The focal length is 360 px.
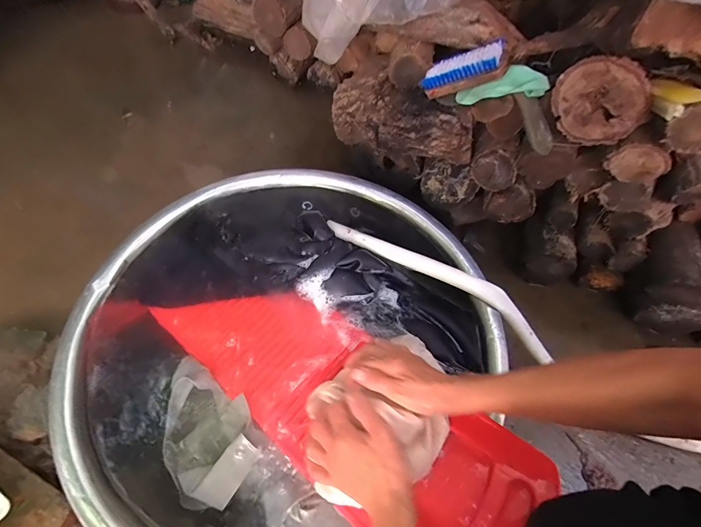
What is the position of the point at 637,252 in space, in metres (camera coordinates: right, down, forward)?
(0.560, -0.022, 0.701)

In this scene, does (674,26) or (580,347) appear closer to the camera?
(674,26)

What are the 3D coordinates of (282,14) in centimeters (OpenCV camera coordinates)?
(-17.6, -64.7, 93.3)

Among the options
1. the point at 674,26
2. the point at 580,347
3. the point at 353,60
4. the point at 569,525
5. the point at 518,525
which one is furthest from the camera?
the point at 353,60

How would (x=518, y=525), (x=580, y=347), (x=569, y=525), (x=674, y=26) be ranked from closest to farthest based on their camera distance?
(x=569, y=525) → (x=518, y=525) → (x=674, y=26) → (x=580, y=347)

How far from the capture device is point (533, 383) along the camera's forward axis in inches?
14.73

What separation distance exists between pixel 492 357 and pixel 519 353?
197mm

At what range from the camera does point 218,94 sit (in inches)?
48.30

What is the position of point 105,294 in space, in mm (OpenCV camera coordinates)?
(-385, 49, 563)

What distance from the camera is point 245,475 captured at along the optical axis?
1.546 ft

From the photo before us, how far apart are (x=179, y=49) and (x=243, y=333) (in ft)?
3.54

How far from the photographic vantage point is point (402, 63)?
604 millimetres

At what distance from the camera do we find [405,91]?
64.2cm

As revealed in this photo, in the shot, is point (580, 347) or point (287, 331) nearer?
point (287, 331)

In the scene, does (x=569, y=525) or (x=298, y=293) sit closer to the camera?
(x=569, y=525)

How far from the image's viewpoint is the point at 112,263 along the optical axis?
23.45 inches

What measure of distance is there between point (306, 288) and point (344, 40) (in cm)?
43.9

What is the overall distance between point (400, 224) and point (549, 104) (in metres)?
0.32

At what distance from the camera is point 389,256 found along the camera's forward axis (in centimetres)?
64.3

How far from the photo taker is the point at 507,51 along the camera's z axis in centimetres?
55.7

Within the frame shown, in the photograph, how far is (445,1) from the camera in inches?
19.58

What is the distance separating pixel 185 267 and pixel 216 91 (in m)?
0.88

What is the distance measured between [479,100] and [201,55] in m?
1.03
